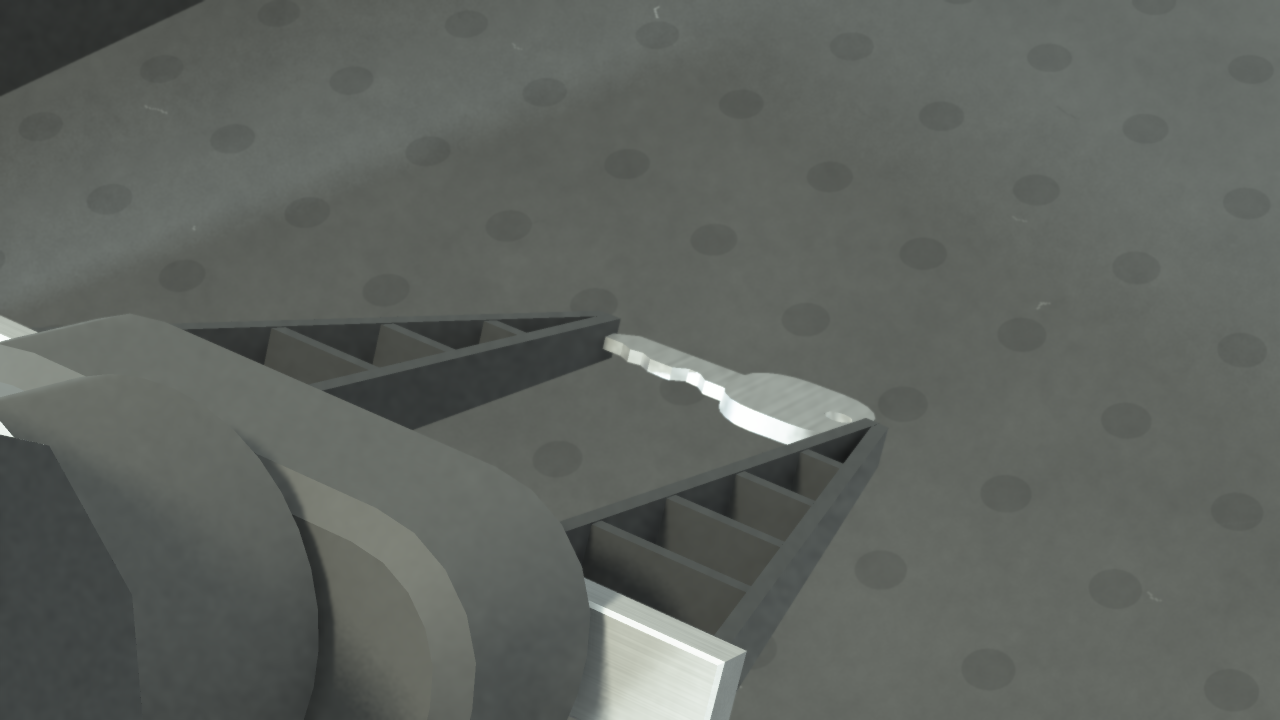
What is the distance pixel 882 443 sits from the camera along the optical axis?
0.446 metres

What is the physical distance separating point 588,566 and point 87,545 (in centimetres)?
13.5

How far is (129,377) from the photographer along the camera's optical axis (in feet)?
1.110

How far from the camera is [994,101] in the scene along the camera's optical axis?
89.8 centimetres

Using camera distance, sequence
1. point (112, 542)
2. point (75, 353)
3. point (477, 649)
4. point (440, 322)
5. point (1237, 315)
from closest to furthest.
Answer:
point (112, 542)
point (477, 649)
point (75, 353)
point (440, 322)
point (1237, 315)

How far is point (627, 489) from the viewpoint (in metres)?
0.800

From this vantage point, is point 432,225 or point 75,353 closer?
point 75,353

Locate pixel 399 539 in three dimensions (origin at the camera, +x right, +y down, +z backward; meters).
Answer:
(-0.025, 0.019, -0.331)

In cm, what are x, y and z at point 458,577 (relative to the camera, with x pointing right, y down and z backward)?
(-1.9, 2.3, -33.1)

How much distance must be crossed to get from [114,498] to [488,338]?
0.141m

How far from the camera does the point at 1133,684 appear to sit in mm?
748

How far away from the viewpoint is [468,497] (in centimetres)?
34.3

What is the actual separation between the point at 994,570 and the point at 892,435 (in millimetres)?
51

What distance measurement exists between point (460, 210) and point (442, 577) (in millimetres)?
552

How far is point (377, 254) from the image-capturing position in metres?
0.867

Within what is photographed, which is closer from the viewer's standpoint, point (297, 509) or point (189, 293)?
point (297, 509)

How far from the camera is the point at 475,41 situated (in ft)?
3.049
